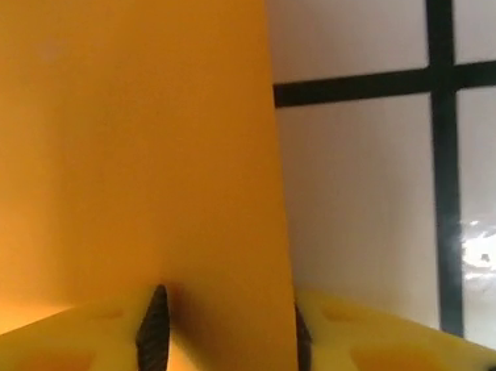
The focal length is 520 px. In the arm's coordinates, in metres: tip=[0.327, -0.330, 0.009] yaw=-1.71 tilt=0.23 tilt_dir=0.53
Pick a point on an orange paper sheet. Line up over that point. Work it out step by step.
Orange paper sheet: at (37, 103)
Spot straight below the gripper: (225, 309)
Gap right in the picture ≈ -0.031 m
Gap up in the picture ≈ 0.037 m
Picture right, in the arm's axes = (cos(yaw), sin(yaw)) = (cos(-1.71), sin(-1.71)) = (-0.139, -0.990)
Picture up, in the arm's axes = (-sin(yaw), cos(yaw)) = (0.990, -0.139)
Move = gap right · picture right + gap up · picture up = -0.031 · (-0.139, -0.990) + 0.037 · (0.990, -0.139) = (0.041, 0.026) m
Goal = tip + move = (0.327, -0.330) + (0.041, 0.026) = (0.368, -0.304) m
Length of the move = √(0.041² + 0.026²) = 0.049 m
Lined up to begin with (within 0.02 m)? 0.049 ≥ 0.02, so no
